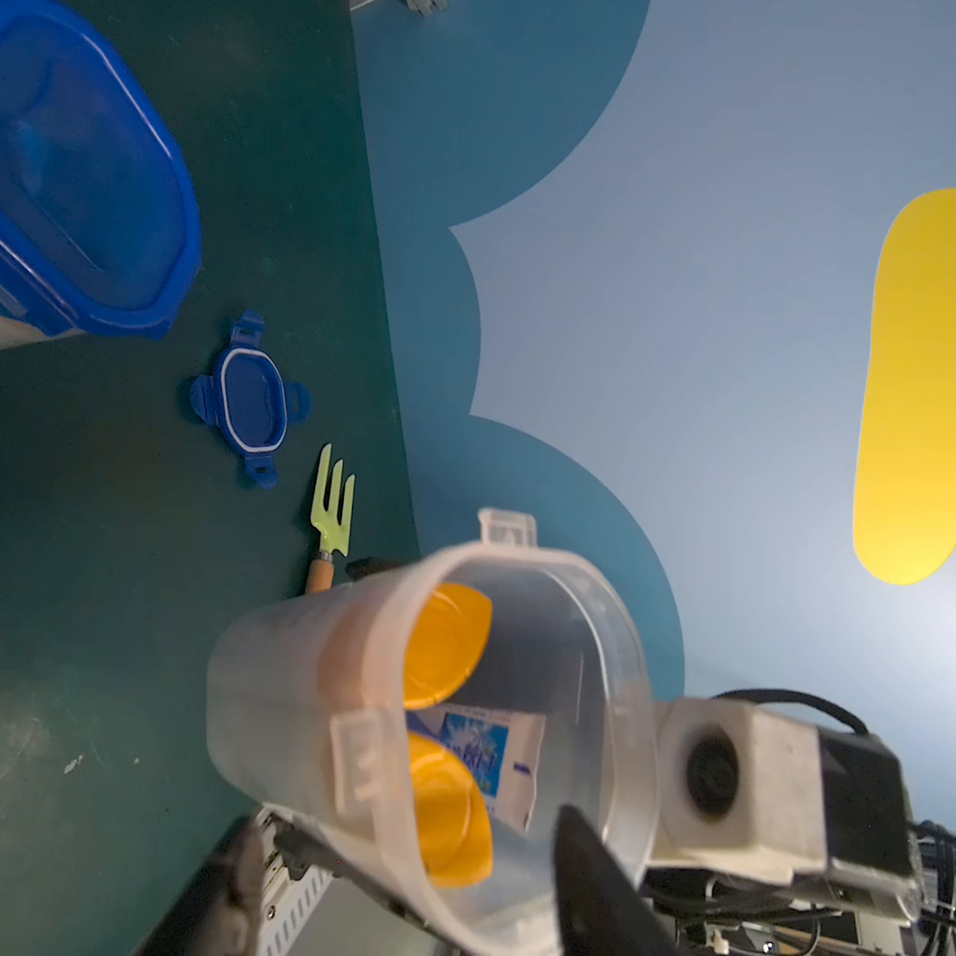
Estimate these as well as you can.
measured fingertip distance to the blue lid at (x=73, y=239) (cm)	17.2
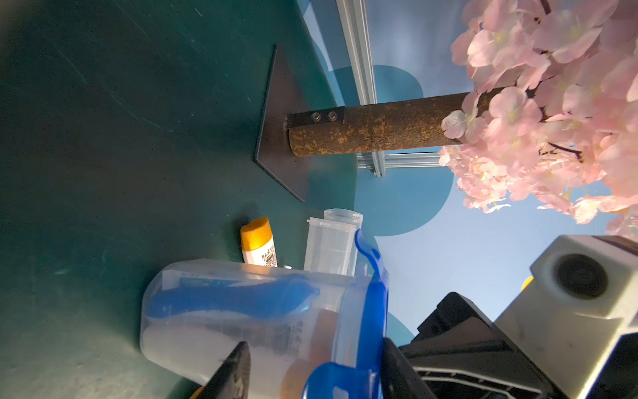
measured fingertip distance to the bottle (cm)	13.6
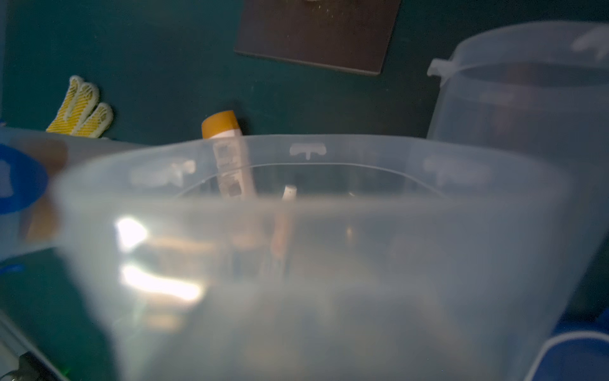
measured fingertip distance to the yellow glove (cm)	41.8
